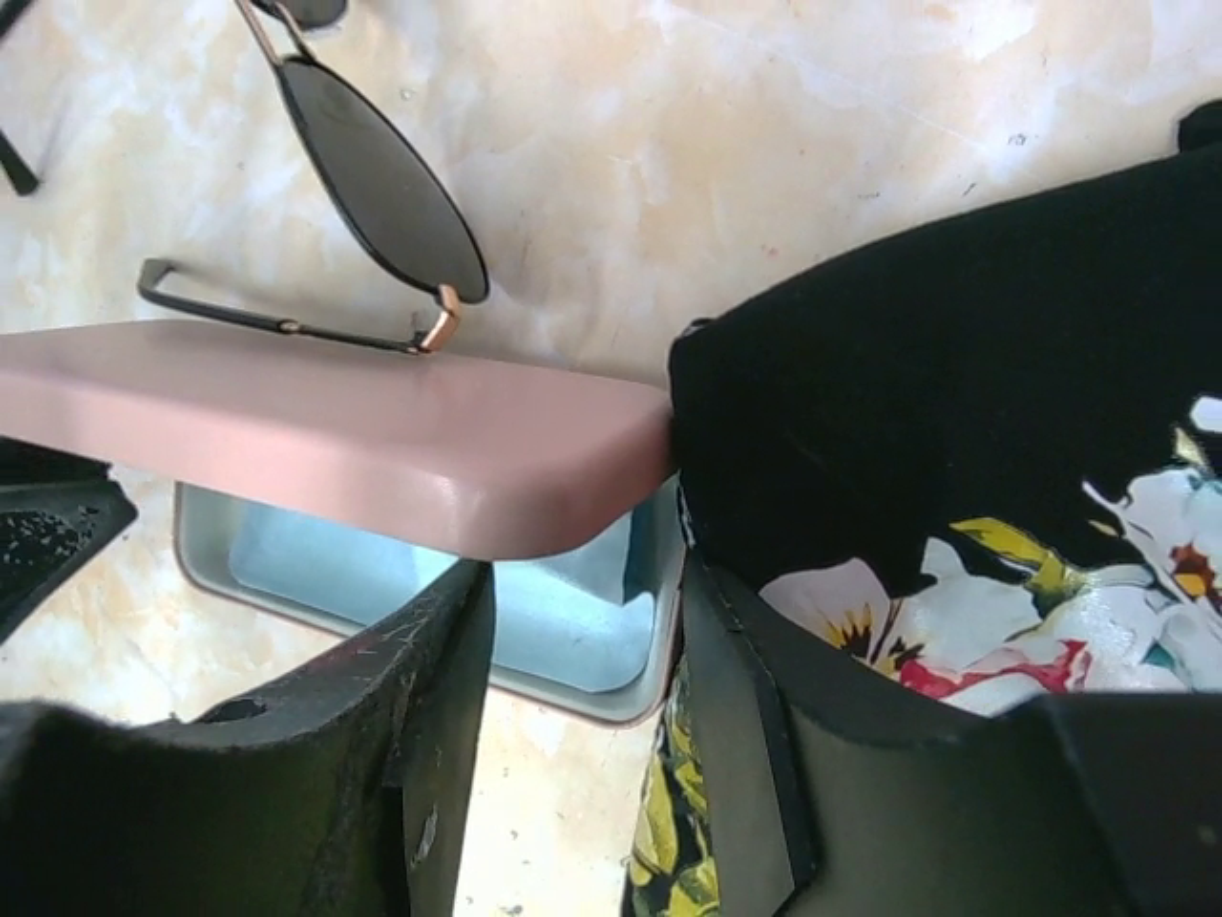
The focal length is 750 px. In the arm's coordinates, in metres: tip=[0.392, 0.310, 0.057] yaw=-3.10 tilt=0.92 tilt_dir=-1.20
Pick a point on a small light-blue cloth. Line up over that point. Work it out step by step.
Small light-blue cloth: at (575, 612)
Where the gripper would land: (646, 547)
Error right in the image ~ -0.021 m
Error up in the image ~ -0.018 m
Image right, in the arm's axes = (cos(yaw), sin(yaw)) = (cos(-3.10), sin(-3.10)) = (-0.999, -0.042)
Image up, in the arm's axes = (-sin(yaw), cos(yaw)) = (0.042, -0.999)
Move = error right * image right + error up * image up = -0.021 * (-0.999, -0.042) + (-0.018) * (0.042, -0.999) = (0.020, 0.019) m
Target = tip + move = (0.392, 0.310) + (0.020, 0.019) = (0.412, 0.329) m
Length of the move = sqrt(0.020**2 + 0.019**2) = 0.028 m
Lined up before the move (within 0.02 m)? 0.028 >= 0.02, so no
